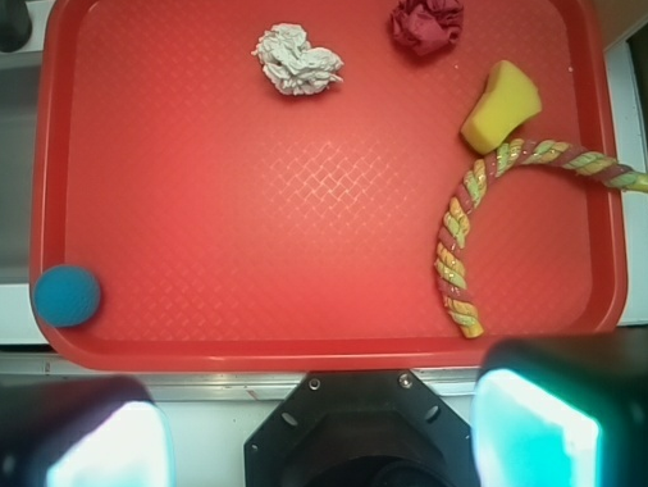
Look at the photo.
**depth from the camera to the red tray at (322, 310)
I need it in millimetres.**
286

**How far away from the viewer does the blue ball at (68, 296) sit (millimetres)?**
264

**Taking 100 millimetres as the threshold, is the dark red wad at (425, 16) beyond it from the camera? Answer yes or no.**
yes

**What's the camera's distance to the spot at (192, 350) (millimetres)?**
273

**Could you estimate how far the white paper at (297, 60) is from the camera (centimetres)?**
28.8

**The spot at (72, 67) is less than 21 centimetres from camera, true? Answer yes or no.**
no

